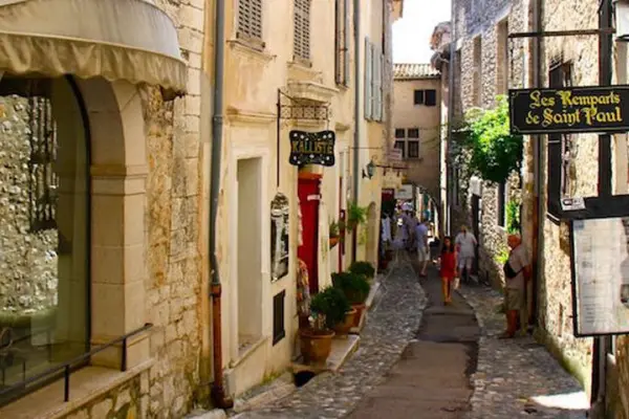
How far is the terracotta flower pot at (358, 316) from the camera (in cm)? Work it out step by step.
Endpoints: (358, 304), (358, 326)
True span ≈ 34.9 cm
Apparent span = 326 - 304 = 22 px
Focal length ≈ 890 px
Distance from the camera = focal length × true span / apparent span = 890 × 34.9 / 22 = 1411.9 cm
